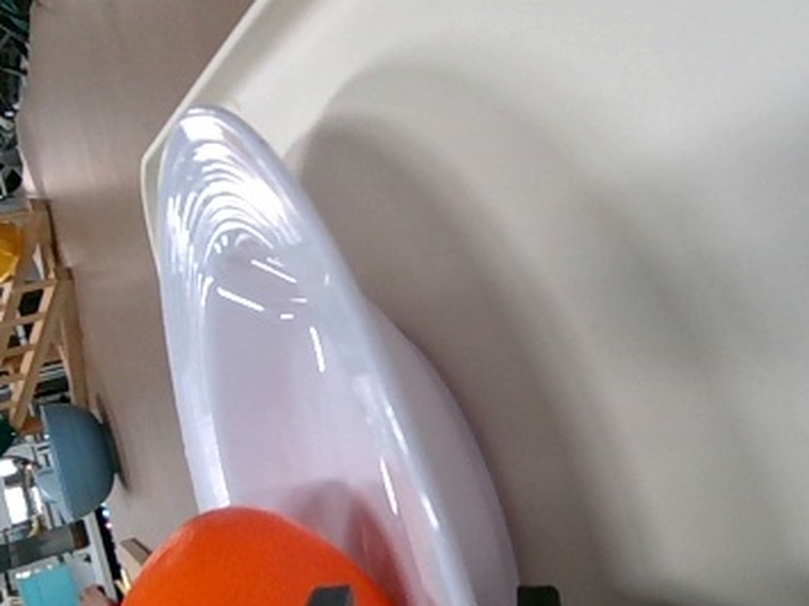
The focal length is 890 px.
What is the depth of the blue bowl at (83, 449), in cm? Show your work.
Real size ~ 11.6 cm
Opposite edges: (79, 408), (79, 516)
Size in the image = 516 - 408 = 108 px
Distance from the camera = focal length * real size / size in the image = 890 * 11.6 / 108 = 95.6 cm
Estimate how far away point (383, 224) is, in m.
0.211
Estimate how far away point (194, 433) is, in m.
0.291
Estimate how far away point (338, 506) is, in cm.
23.0
